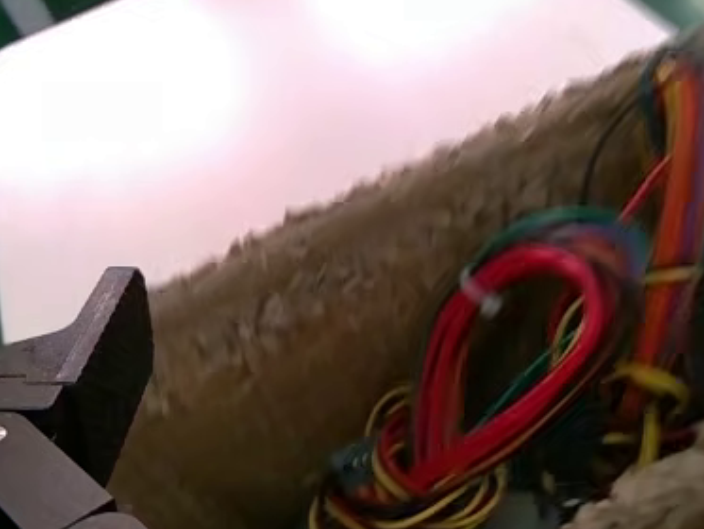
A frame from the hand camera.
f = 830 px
The point at 267,216 lies at roughly 25.2 inches from the camera.
Of the point at 453,133 and the point at 614,356, the one sitting further away is the point at 453,133.
The z-distance from the camera to the point at 297,365 is 10.0 inches.
From the lens, the point at 455,74 is about 27.0 inches away.
